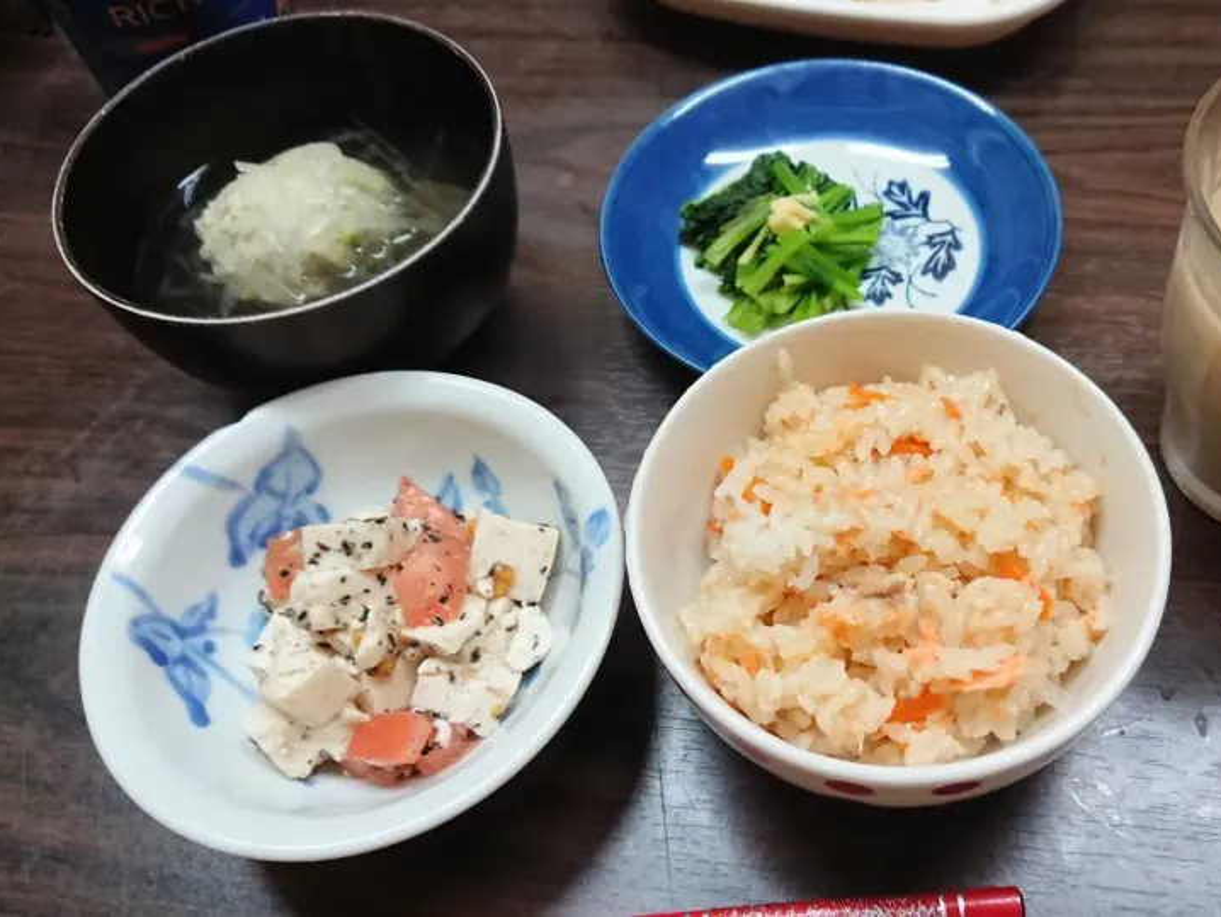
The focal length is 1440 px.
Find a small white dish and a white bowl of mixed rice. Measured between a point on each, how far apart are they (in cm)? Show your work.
Small white dish: at (213, 603), depth: about 34.7 cm
White bowl of mixed rice: at (900, 555), depth: about 31.9 cm
Gap across the image: about 16.3 cm
Depth gap = 34.7 - 31.9 = 2.8 cm
Total distance = sqrt(gap across the image^2 + depth gap^2) = sqrt(16.3^2 + 2.8^2) = 16.5 cm
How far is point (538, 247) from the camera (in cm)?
43.6
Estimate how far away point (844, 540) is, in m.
0.315
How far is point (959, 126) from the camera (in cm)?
44.7
